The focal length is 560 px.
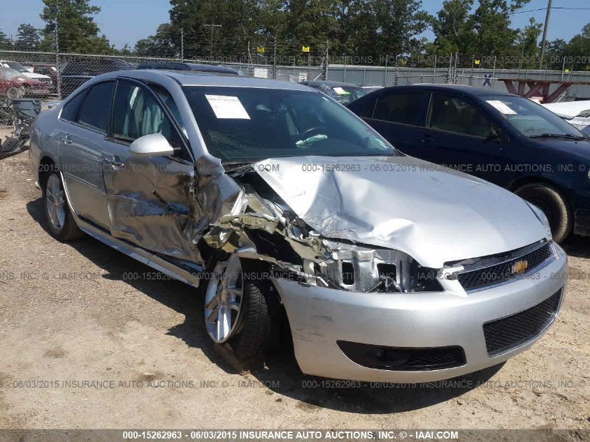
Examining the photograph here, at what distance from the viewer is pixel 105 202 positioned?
174 inches

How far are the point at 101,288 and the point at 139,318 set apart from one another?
0.68 meters

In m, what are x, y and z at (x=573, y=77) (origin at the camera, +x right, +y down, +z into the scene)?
(17.37, -8.94, 34.96)

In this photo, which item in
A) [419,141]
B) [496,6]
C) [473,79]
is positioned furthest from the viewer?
[496,6]

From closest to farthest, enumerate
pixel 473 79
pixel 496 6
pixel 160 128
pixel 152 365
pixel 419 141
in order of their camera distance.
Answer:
pixel 152 365, pixel 160 128, pixel 419 141, pixel 473 79, pixel 496 6

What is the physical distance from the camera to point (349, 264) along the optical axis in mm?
2703

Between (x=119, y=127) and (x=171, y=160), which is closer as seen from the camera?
(x=171, y=160)

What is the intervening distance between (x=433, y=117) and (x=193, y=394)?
491cm

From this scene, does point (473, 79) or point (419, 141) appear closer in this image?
point (419, 141)

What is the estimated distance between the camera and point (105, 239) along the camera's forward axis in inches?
181

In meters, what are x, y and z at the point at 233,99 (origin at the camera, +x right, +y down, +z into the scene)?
(-0.44, -0.86, 3.96)

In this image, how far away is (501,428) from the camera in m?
2.83

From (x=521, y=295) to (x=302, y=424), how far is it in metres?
1.28

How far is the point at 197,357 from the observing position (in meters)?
3.42

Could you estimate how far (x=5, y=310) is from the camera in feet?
13.4

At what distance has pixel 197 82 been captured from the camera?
13.3 ft

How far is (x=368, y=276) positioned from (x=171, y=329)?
1689 millimetres

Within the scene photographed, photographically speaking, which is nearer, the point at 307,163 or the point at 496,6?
the point at 307,163

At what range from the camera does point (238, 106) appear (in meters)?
3.92

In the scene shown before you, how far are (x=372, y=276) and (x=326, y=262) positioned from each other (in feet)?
0.76

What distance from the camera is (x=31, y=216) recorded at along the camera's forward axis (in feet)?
21.3

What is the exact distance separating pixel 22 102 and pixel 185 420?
8873 mm

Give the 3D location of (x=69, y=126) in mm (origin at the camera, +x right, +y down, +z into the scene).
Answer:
(-2059, -868, 5122)
